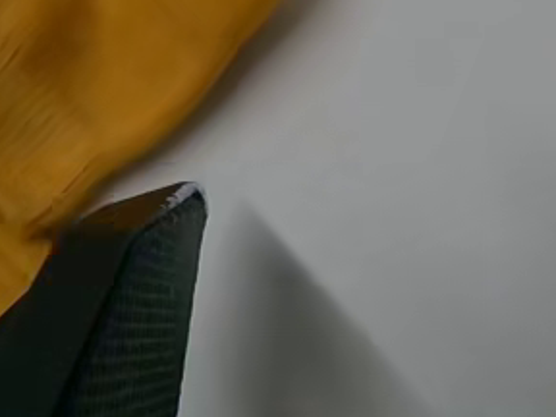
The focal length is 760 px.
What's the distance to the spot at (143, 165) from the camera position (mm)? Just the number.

127

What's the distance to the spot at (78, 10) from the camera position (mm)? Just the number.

134

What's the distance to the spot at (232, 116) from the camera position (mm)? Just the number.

125

